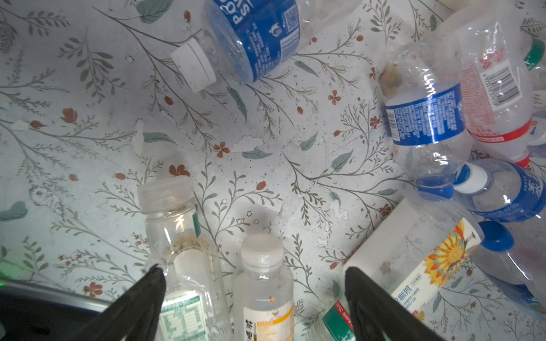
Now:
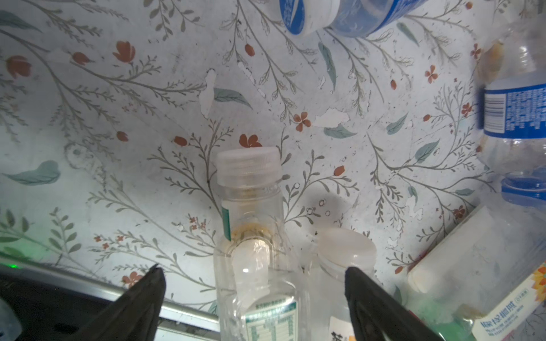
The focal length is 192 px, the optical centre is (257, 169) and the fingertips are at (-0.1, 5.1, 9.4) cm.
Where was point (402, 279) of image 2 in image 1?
[338, 273]
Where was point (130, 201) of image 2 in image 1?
[84, 226]
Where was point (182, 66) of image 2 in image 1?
[115, 120]
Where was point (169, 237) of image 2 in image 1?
[119, 252]
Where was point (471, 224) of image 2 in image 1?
[395, 218]
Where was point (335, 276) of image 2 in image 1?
[251, 275]
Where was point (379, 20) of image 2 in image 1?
[250, 75]
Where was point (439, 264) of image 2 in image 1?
[371, 257]
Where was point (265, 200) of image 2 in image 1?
[176, 218]
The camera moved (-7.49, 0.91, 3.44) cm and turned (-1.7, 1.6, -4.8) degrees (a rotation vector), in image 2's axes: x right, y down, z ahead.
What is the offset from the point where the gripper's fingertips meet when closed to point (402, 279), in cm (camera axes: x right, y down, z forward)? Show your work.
Match in image 1: (338, 273)
Lens distortion: small
Corrected for the turn = (338, 273) rotated by (1.7, -1.6, 4.8) degrees = (322, 271)
Shift in x = 322 − 402 = -80 px
Pixels from centre = 322 − 257 = 65 px
Depth = (focal length × move right − pixels from centre × move ahead) ÷ shift = (192 × (-7.49) − 65 × 3.44) ÷ (-80) = (-1438.08 − 223.6) ÷ (-80) = -1661.68 ÷ (-80) = 20.8 cm
Right of the camera ≈ 15.9 cm
Down from the camera ≈ 11.2 cm
Offset = (right, down, depth) − fingertips = (15.9, 11.2, 20.8) − (-0.1, 5.1, 9.4) = (16.0, 6.1, 11.4) cm
Would the fingertips close on that exact spot? no
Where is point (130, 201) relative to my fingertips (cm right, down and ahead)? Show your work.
Match in image 1: (84, 226)
Lens distortion: small
Corrected for the turn = (84, 226) rotated by (1.7, -1.6, 4.8) degrees = (71, 206)
Shift in x = 71 − 130 = -59 px
Pixels from centre = 71 − 257 = -186 px
Depth = (focal length × move right − pixels from centre × move ahead) ÷ shift = (192 × (-7.49) − (-186) × 3.44) ÷ (-59) = (-1438.08 − (-639.84)) ÷ (-59) = -798.24 ÷ (-59) = 13.5 cm
Right of the camera = (x − centre x) × depth ÷ focal length = (130 − 257) × 13.5 ÷ 192 = -8.9 cm
Down from the camera = (y − centre y) × depth ÷ focal length = (201 − 169) × 13.5 ÷ 192 = 2.2 cm
Offset = (right, down, depth) − fingertips = (-8.9, 2.2, 13.5) − (-0.1, 5.1, 9.4) = (-8.8, -2.9, 4.1) cm
Would the fingertips close on that exact spot? no
